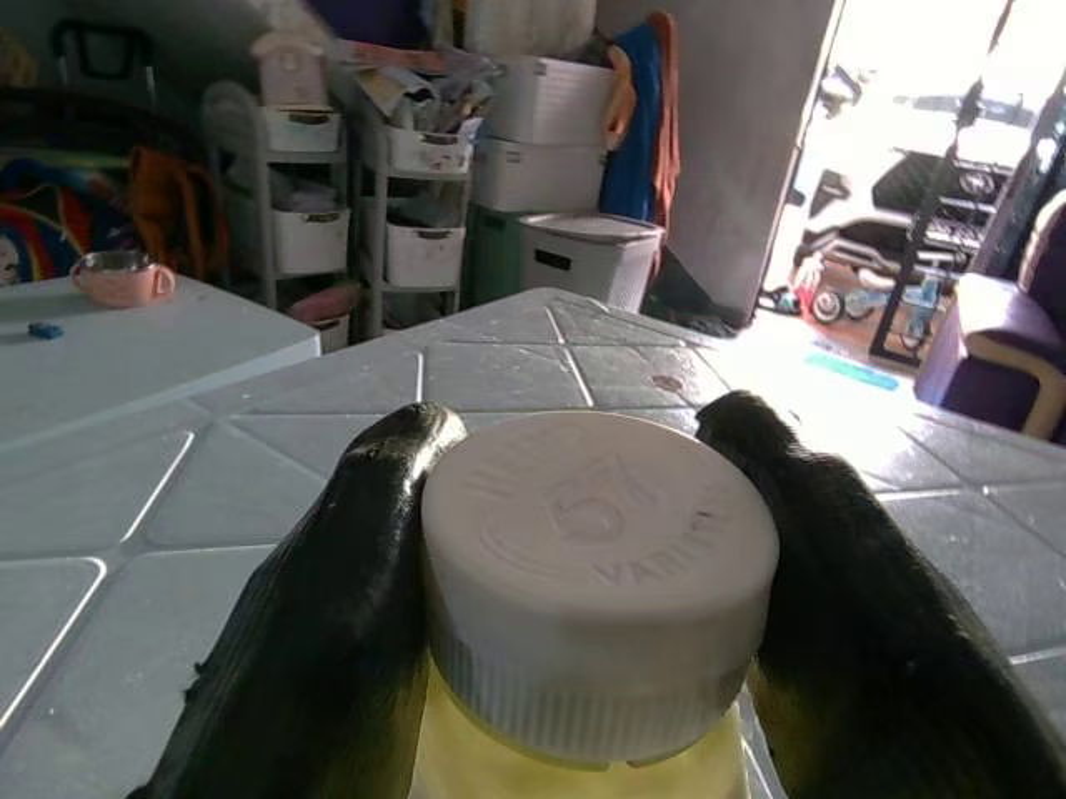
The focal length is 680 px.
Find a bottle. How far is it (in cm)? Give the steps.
Position in the image: (602, 550)
Edges: (428, 602), (765, 615)
Apparent span = sqrt((765 - 428)^2 + (615 - 602)^2) = 337 px
Physical span: about 3.3 cm
Distance = focal length * physical span / apparent span = 680 * 3.3 / 337 = 6.7 cm
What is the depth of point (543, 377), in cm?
45.9
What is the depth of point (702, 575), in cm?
6.3
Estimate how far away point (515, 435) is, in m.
0.086
